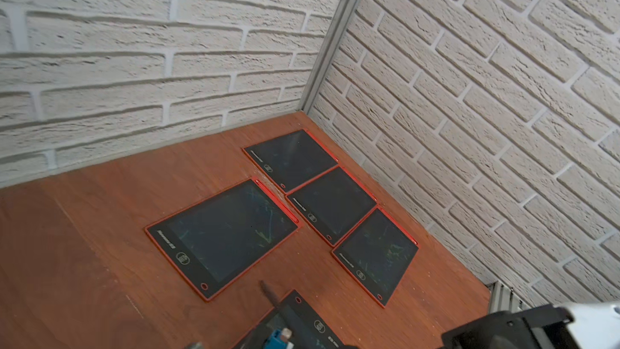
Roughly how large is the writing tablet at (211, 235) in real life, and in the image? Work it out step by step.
Physical size ≈ 21.0 cm
Edges: (174, 266), (269, 190)
Apparent size = sqrt((269 - 174)^2 + (266 - 190)^2) = 122 px
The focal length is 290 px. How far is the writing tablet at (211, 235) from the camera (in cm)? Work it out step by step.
Distance = focal length * physical size / apparent size = 290 * 21.0 / 122 = 49.9 cm
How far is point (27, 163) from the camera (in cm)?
40.7
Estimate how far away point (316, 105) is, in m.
0.848
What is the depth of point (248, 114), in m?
0.710
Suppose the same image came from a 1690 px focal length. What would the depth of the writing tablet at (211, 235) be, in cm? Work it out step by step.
Distance = focal length * physical size / apparent size = 1690 * 21.0 / 122 = 290.9 cm
